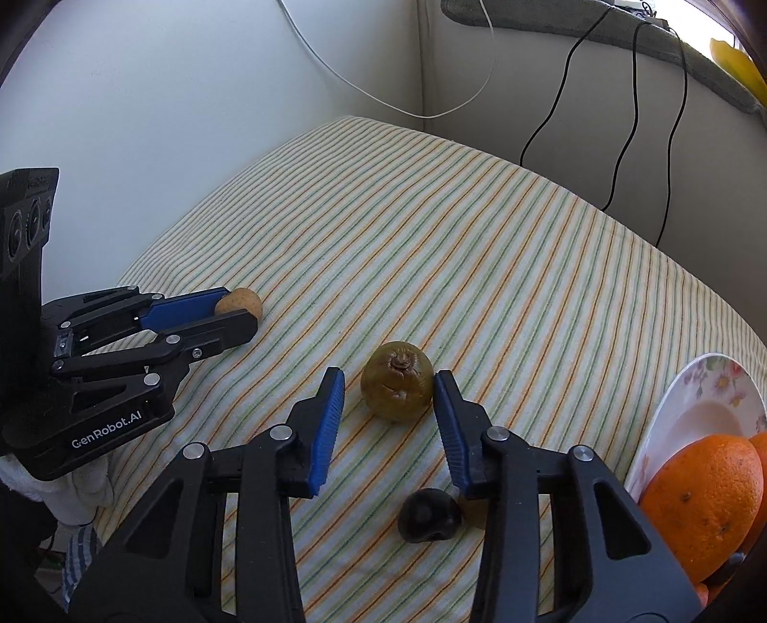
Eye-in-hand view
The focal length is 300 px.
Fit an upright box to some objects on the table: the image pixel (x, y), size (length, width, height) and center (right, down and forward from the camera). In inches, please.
1. brown round fruit: [397, 381], [1.2, 1.1, 0.9], [0.2, 1.2, 4.8] in

